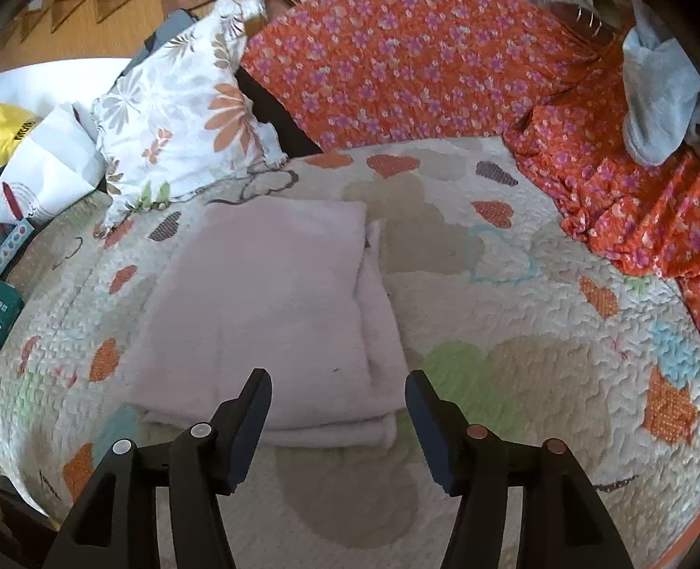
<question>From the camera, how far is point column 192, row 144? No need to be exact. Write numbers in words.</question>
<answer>forty-two centimetres</answer>
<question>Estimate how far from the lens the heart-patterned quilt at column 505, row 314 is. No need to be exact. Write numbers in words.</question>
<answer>twenty-two centimetres</answer>
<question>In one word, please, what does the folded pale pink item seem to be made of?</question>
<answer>Fabric</answer>
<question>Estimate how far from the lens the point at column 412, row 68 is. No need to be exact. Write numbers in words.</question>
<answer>forty-two centimetres</answer>
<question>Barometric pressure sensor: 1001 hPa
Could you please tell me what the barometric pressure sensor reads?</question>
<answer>It reads 1001 hPa.</answer>
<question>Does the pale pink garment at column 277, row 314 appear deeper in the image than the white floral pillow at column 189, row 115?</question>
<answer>no</answer>
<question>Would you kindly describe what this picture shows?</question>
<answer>Two black gripper fingers are over a patterned quilt with a folded pale pink cloth on it, with a white printed pillow and red floral fabric towards the back.</answer>
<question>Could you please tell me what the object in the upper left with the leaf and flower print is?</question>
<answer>It appears to be a white pillow with a print of leaves and flowers.</answer>
